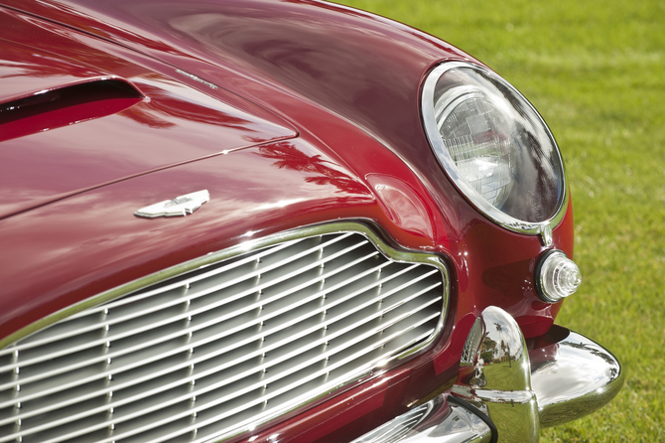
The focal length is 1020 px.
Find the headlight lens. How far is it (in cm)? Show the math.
Position in the image: (493, 146)
Opposite edges: (438, 67), (547, 221)
Size in the image = √((547 − 438)² + (221 − 67)²) = 189 px
Actual size ≈ 24.2 cm
Distance = focal length × actual size ÷ size in the image = 1020 × 24.2 ÷ 189 = 130.6 cm
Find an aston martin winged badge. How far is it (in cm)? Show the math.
Position in the image: (176, 206)
Opposite edges: (134, 215), (209, 197)
Size in the image = √((209 − 134)² + (215 − 197)²) = 77 px
Actual size ≈ 7.9 cm
Distance = focal length × actual size ÷ size in the image = 1020 × 7.9 ÷ 77 = 104.6 cm
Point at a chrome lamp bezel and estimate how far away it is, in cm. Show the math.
Position in the image: (461, 181)
Opposite edges: (427, 75), (550, 244)
Size in the image = √((550 − 427)² + (244 − 75)²) = 209 px
Actual size ≈ 26.2 cm
Distance = focal length × actual size ÷ size in the image = 1020 × 26.2 ÷ 209 = 127.9 cm
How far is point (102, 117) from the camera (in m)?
1.143
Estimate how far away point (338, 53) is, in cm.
139.5
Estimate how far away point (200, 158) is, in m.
1.108
